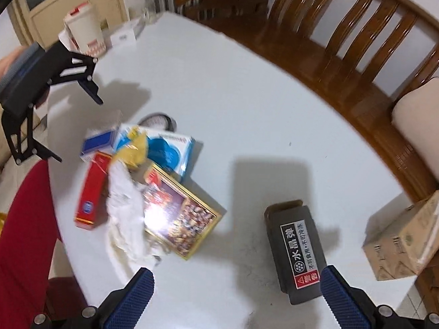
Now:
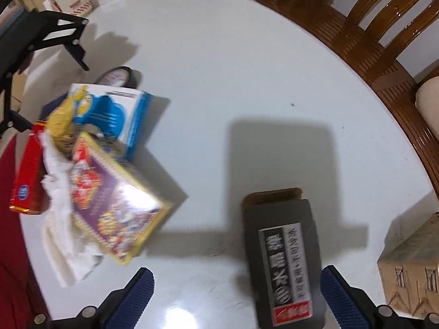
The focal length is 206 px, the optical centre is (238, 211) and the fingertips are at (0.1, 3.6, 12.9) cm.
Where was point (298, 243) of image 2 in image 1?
[304, 232]
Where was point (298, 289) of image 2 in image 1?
[309, 262]
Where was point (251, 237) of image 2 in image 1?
[275, 231]
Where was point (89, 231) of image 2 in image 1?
[158, 235]
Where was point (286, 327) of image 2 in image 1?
[305, 289]
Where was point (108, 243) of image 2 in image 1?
[174, 243]
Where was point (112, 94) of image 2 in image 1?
[165, 137]
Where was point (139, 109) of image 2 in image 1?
[188, 150]
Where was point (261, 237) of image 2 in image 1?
[281, 230]
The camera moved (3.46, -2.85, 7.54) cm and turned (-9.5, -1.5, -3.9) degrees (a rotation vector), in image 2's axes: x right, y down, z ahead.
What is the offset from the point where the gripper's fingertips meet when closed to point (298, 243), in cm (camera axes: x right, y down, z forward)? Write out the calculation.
In image 1: (304, 232)
Lens distortion: small
With the camera's turn undone = (304, 232) rotated by (9.5, 1.5, 3.9) degrees = (309, 202)
Disparity in y = 202 − 243 = -41 px
Pixels from centre = 202 − 211 = -9 px
Depth = (focal length × move down − pixels from centre × move ahead) ÷ disparity = (206 × (-2.85) − (-9) × 7.54) ÷ (-41) = (-587.1 − (-67.86)) ÷ (-41) = -519.24 ÷ (-41) = 12.7 cm
Right of the camera = (x − centre x) × depth ÷ focal length = (298 − 238) × 12.7 ÷ 206 = 3.7 cm
Down from the camera = (y − centre y) × depth ÷ focal length = (243 − 211) × 12.7 ÷ 206 = 2.0 cm
From the fingertips = (right, down, depth) − fingertips = (3.7, 2.0, 12.7) − (0.1, 3.6, 12.9) = (3.6, -1.6, -0.2) cm
Would the fingertips close on that exact spot? maybe
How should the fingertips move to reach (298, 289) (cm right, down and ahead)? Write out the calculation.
In image 1: (309, 262)
Lens distortion: small
With the camera's turn undone = (309, 262) rotated by (9.5, 1.5, 3.9) degrees = (311, 232)
Disparity in y = 232 − 289 = -57 px
Pixels from centre = 232 − 211 = 21 px
Depth = (focal length × move down − pixels from centre × move ahead) ÷ disparity = (206 × (-2.85) − 21 × 7.54) ÷ (-57) = (-587.1 − 158.34) ÷ (-57) = -745.44 ÷ (-57) = 13.1 cm
Right of the camera ≈ 4.2 cm
Down from the camera ≈ 5.4 cm
From the fingertips = (right, down, depth) − fingertips = (4.2, 5.4, 13.1) − (0.1, 3.6, 12.9) = (4.1, 1.8, 0.2) cm
Would the fingertips close on that exact spot? maybe
